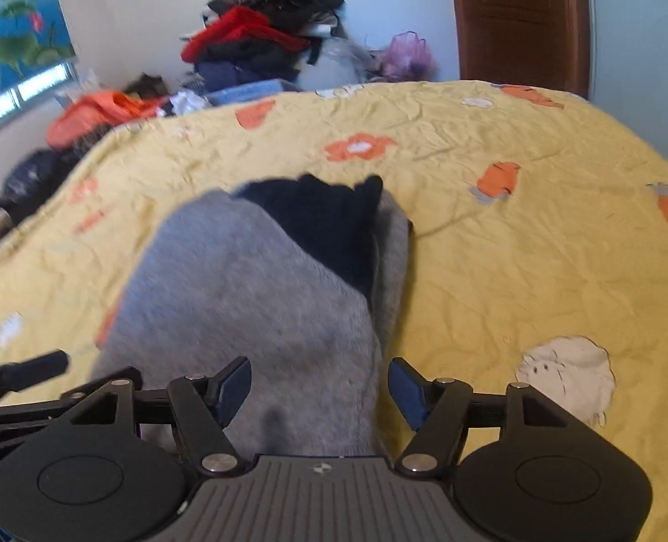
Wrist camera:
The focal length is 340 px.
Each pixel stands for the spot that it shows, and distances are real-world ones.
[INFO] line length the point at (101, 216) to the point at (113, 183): 0.137 m.
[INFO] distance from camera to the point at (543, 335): 0.196 m.
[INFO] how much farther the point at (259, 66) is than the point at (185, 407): 1.405 m.
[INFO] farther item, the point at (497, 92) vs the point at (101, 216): The point at (497, 92).
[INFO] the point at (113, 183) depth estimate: 0.543 m.
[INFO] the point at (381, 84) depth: 0.680 m.
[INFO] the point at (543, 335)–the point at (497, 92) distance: 0.614 m.
